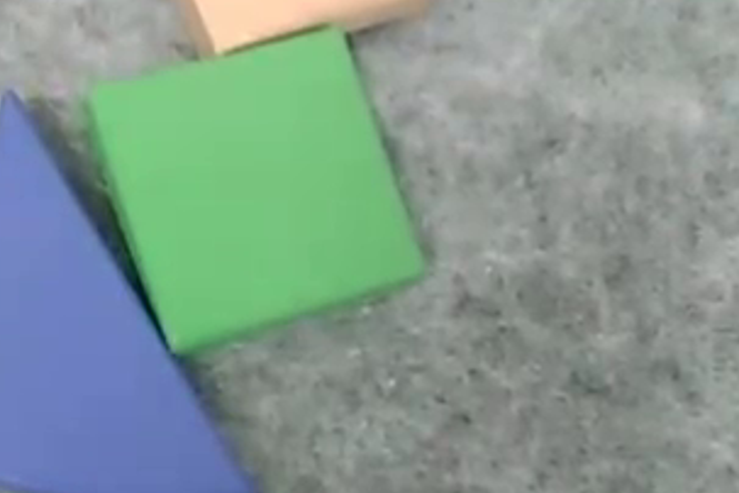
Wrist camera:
- 50 millimeters of clearance, enough for the green square near 257,198?
1) No
2) Yes
- 2
- Using depth, how far is the green square near 257,198 from the blue triangle near 52,394?
1) 36 millimeters
2) 20 millimeters
- 1
- How far is the blue triangle near 52,394 from where the picture was taken?
1) 411 millimeters
2) 195 millimeters
3) 283 millimeters
4) 134 millimeters
- 4
